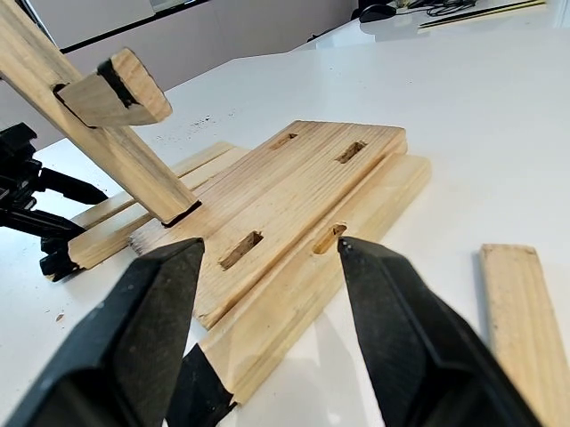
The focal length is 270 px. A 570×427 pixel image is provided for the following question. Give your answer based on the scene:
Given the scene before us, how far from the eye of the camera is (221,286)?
146 mm

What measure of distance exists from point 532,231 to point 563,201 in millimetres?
36

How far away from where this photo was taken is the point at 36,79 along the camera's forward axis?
0.159 m

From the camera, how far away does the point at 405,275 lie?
68mm

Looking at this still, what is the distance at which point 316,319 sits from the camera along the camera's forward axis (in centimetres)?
14.8

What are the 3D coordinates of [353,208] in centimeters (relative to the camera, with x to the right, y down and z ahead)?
(4.6, -1.3, 17.5)

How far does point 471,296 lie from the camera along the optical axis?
5.28 inches

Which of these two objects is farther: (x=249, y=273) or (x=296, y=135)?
(x=296, y=135)

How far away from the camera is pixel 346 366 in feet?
0.419

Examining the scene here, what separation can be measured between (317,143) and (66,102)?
0.177 meters

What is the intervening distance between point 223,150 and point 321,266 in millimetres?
244

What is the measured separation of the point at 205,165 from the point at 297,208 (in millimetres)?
189

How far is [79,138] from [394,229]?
0.214 m

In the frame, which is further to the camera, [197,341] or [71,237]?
[71,237]

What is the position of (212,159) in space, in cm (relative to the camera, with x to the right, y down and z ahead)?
(-8.4, -8.4, 32.9)

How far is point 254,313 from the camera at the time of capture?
0.136 metres

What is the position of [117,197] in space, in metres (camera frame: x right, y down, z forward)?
(-0.182, -0.034, 0.301)

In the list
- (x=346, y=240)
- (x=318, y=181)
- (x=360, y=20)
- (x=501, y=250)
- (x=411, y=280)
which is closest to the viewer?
(x=411, y=280)

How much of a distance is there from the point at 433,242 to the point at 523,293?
52 mm

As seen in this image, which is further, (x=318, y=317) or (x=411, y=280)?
(x=318, y=317)

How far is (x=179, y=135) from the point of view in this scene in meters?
0.468

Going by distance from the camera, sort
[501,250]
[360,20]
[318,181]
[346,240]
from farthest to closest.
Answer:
[360,20]
[318,181]
[501,250]
[346,240]

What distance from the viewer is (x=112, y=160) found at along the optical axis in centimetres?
18.5
